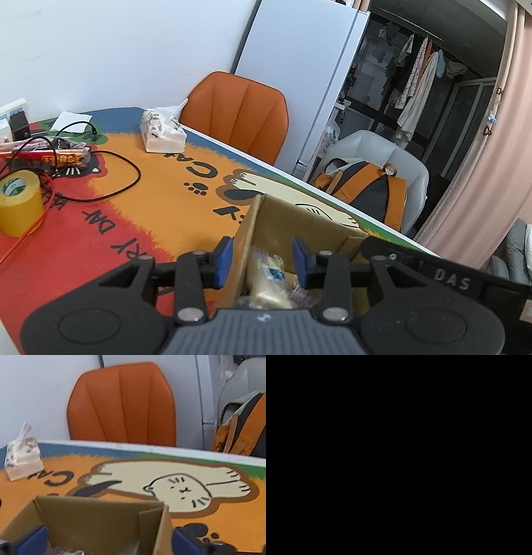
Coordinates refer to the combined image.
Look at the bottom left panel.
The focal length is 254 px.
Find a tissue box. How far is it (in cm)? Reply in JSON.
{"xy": [23, 459], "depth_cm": 56.4}
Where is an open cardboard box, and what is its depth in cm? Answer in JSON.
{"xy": [101, 520], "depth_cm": 26.2}
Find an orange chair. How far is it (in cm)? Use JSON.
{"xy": [124, 405], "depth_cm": 110.4}
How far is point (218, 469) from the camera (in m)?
0.447
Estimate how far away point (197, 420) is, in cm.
108.7
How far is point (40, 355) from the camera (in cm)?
94.5
